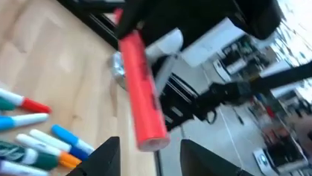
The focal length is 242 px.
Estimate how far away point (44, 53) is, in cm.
37.5
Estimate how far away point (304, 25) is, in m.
4.452
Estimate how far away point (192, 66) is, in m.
4.492
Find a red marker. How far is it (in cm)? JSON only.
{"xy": [141, 89], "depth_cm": 14.5}
